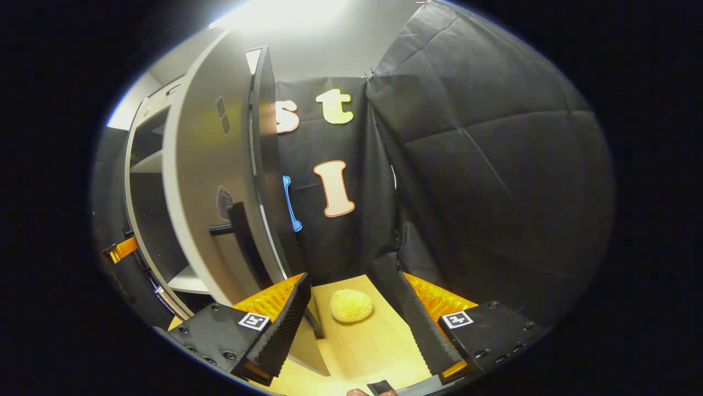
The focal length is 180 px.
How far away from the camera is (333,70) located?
80.1 cm

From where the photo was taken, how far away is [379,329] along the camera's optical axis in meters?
0.481

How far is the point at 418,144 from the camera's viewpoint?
57.2 centimetres

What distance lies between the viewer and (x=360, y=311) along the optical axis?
1.704 feet

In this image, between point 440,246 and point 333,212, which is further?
point 333,212

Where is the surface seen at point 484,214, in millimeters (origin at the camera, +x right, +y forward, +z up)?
(356, 377, -37)

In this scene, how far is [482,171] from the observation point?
0.353 meters

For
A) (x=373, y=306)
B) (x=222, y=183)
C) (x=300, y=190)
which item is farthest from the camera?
(x=300, y=190)

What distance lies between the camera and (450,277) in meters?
0.596

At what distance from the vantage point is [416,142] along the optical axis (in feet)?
1.901

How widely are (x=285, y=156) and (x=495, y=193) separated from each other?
809 mm

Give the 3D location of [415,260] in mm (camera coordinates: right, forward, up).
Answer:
(328, 830, -344)

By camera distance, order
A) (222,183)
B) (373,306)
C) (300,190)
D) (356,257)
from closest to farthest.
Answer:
1. (222,183)
2. (373,306)
3. (300,190)
4. (356,257)

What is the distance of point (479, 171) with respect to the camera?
14.25 inches

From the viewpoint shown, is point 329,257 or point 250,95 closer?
point 250,95

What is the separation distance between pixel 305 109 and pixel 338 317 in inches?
41.52

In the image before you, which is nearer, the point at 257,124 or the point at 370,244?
the point at 257,124

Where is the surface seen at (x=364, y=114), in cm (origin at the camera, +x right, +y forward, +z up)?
(6.9, 85.3, 54.7)

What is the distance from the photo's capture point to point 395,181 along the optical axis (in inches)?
33.63

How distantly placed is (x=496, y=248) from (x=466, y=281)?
23.7 centimetres

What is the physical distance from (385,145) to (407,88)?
352mm

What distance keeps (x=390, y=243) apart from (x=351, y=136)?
2.201ft

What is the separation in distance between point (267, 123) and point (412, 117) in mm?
490
